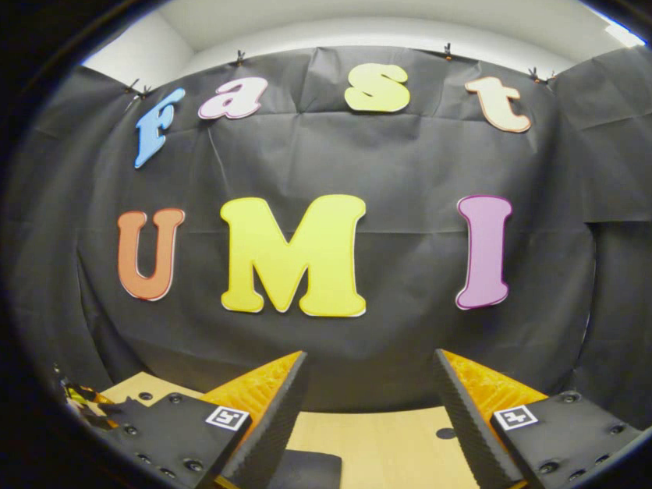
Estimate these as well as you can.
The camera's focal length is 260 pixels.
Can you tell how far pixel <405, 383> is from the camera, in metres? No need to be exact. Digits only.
0.56
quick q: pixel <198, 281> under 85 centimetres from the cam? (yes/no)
Yes
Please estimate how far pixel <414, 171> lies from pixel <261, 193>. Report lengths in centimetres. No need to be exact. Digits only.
41
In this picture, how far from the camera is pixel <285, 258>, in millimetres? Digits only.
602
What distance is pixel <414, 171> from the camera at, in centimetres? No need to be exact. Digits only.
61
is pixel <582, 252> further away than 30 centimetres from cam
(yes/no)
Yes
